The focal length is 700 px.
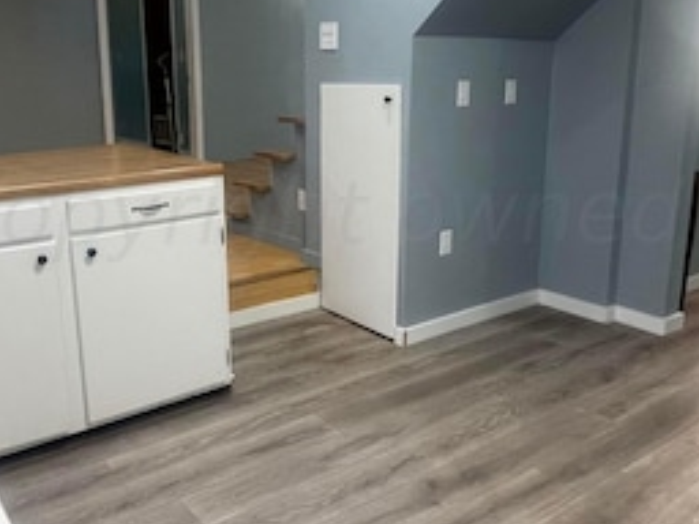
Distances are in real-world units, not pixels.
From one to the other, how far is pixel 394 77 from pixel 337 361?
120cm

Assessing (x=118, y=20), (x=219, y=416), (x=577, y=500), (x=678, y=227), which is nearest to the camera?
(x=577, y=500)

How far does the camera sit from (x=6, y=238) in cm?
199

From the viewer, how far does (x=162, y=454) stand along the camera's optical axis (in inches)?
88.8

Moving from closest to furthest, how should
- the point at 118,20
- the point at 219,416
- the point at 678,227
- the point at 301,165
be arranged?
the point at 219,416 < the point at 678,227 < the point at 301,165 < the point at 118,20

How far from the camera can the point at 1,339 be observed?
6.73 ft

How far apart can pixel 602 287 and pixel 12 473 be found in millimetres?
2614

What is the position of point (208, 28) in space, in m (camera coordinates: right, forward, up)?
(-1.17, 5.63, 1.94)

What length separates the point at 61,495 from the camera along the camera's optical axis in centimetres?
204

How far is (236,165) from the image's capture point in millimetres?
5297

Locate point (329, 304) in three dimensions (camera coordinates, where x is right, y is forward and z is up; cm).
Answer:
(-11, 348, -20)

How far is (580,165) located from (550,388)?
3.87ft

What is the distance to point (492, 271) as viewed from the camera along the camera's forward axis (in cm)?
344

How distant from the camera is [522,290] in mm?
3618

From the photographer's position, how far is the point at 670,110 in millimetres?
3076

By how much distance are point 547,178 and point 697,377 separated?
116 centimetres

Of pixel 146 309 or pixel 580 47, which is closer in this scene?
pixel 146 309

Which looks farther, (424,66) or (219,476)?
(424,66)

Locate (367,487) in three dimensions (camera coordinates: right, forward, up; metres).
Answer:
(0.04, 2.11, -0.65)

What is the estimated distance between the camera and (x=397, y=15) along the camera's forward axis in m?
2.80

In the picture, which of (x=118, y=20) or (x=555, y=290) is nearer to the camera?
(x=555, y=290)

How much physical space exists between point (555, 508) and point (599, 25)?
215cm

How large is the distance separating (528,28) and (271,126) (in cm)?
337
